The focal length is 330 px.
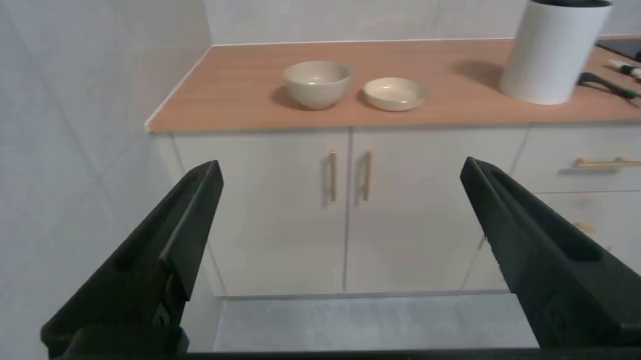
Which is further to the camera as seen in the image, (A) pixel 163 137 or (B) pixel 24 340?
(A) pixel 163 137

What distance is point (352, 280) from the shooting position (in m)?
1.019

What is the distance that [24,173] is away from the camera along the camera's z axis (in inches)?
15.71

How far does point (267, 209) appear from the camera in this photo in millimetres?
819

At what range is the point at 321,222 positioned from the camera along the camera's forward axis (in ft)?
2.803

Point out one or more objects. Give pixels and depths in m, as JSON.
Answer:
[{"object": "cupboard doors", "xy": [341, 200], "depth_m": 0.808}]

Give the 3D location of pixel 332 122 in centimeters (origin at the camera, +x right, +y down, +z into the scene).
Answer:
(2.3, -12.1, 64.0)

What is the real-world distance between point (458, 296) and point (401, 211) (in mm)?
521

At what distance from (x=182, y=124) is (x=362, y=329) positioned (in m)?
0.845

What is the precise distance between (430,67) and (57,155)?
32.90 inches

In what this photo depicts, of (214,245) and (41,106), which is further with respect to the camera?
(214,245)

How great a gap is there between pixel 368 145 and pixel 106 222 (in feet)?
1.676

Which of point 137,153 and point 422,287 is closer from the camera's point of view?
point 137,153

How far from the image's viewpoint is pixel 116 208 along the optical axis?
22.52 inches

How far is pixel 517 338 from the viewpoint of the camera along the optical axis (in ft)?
3.394

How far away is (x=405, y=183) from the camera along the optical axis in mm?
774

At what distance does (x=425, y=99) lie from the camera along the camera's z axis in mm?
668

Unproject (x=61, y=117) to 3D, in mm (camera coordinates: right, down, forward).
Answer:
(-365, -94, 455)
